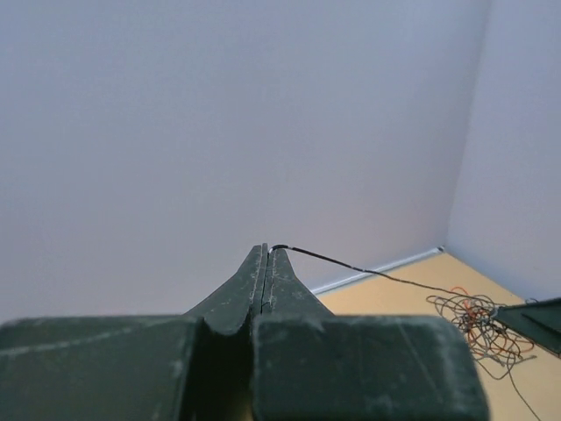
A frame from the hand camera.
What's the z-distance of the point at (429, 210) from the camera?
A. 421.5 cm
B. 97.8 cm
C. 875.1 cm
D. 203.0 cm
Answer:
B
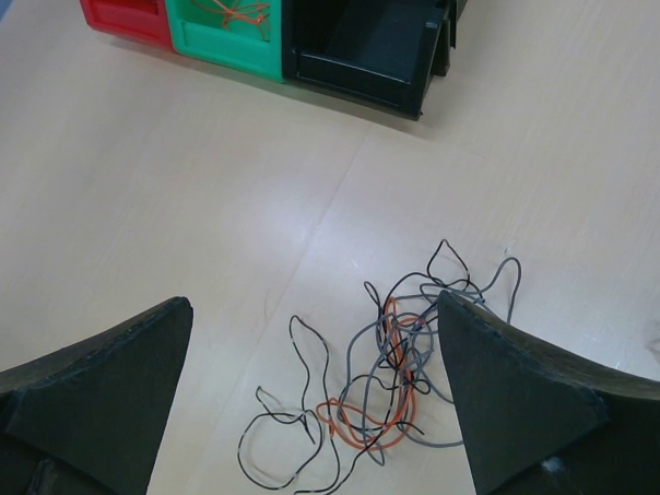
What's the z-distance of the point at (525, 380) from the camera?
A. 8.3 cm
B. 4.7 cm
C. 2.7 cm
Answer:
A
